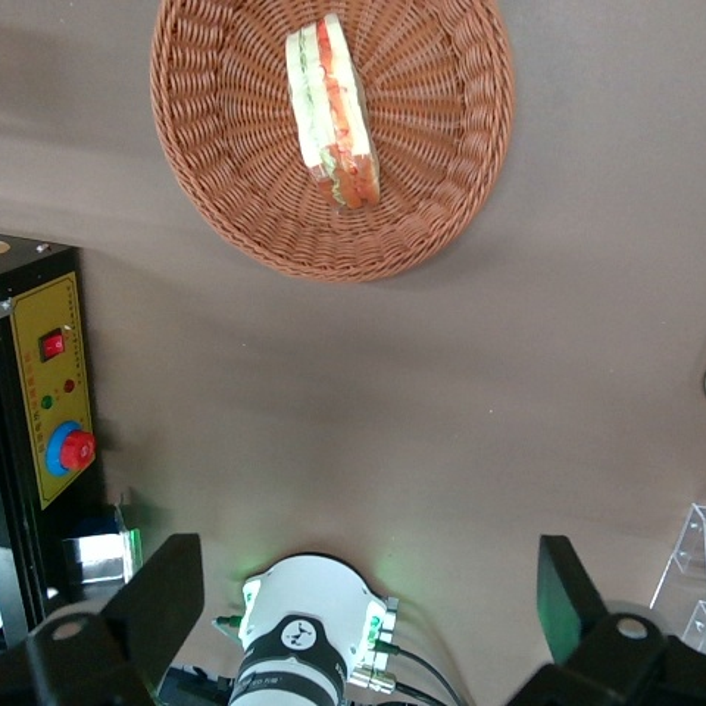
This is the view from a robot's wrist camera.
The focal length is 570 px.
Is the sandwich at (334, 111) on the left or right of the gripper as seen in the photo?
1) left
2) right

1

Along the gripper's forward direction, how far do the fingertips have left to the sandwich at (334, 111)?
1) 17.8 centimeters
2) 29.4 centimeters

2

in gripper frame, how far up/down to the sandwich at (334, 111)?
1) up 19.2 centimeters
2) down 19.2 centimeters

1

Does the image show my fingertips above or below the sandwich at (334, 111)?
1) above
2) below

2

